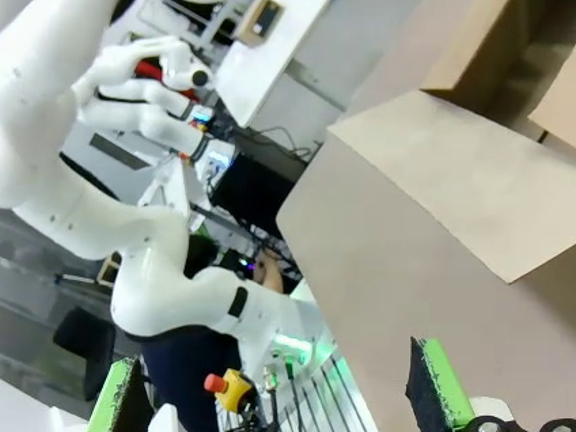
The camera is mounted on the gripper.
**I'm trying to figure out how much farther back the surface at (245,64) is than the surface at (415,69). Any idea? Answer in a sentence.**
The difference in camera distance, the surface at (245,64) minus the surface at (415,69), is 1551 mm.

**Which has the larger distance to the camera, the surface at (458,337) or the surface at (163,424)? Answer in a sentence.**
Of the surface at (458,337) and the surface at (163,424), the one sitting further away is the surface at (163,424).

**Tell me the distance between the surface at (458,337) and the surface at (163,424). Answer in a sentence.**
Measured point to point, the surface at (458,337) and the surface at (163,424) are 662 mm apart.

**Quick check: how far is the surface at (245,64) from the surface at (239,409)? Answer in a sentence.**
Going straight from the surface at (245,64) to the surface at (239,409) covers 1878 mm.

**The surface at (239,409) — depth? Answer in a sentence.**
In this image, the depth of the surface at (239,409) is roughly 823 mm.

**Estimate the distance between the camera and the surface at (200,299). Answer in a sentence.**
The surface at (200,299) has a depth from the camera of 755 mm.

